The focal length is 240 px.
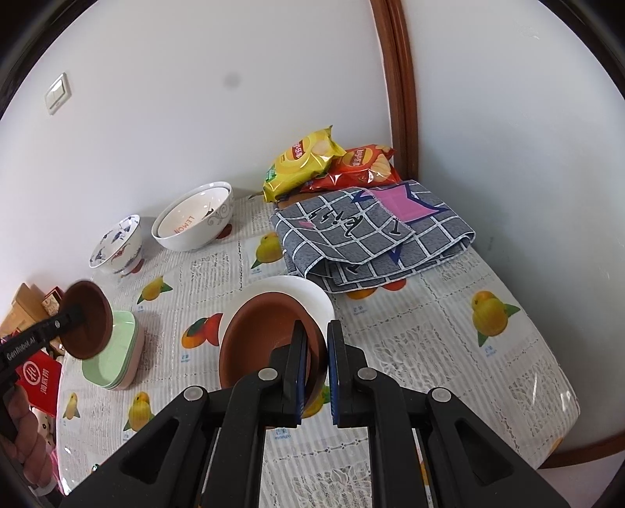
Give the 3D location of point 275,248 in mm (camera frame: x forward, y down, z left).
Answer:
(390, -29, 69)

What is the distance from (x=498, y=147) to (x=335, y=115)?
37.2cm

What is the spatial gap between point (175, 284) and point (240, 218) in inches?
7.63

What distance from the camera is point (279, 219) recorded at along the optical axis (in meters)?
0.36

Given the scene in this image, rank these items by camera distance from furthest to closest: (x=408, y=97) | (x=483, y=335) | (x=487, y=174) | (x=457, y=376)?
(x=408, y=97) → (x=487, y=174) → (x=483, y=335) → (x=457, y=376)

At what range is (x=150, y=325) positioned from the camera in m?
0.33

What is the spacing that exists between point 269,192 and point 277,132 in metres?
0.17

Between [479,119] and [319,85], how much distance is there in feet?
1.15

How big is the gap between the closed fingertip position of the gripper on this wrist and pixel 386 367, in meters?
0.14

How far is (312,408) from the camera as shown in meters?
0.22

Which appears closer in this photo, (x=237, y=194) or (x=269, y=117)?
(x=269, y=117)

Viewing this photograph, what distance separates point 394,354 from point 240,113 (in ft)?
1.78

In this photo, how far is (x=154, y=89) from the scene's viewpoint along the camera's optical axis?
0.33 metres

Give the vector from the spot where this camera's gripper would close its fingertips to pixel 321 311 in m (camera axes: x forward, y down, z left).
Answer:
(0.113, 0.009, -0.003)

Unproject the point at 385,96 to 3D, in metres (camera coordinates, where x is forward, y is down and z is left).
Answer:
(0.480, -0.429, -0.171)

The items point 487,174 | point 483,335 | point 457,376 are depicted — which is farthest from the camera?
point 487,174

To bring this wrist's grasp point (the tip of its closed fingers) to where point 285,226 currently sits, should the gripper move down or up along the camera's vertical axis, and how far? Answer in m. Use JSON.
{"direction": "up", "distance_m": 0.093}

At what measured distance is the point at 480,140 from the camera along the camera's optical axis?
0.33m

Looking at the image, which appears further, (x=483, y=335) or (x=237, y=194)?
(x=237, y=194)

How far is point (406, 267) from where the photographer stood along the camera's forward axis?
0.29m

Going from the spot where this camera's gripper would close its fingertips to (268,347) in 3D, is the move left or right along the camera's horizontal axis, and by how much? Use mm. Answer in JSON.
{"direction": "left", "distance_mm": 28}

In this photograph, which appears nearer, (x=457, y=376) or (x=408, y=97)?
(x=457, y=376)

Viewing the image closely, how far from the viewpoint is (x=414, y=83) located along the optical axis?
410 mm

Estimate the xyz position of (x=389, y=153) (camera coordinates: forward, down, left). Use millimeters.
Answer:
(432, -228, -144)

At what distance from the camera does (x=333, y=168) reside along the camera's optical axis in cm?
44.3

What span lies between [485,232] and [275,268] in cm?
42.4

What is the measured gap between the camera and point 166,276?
15.35 inches
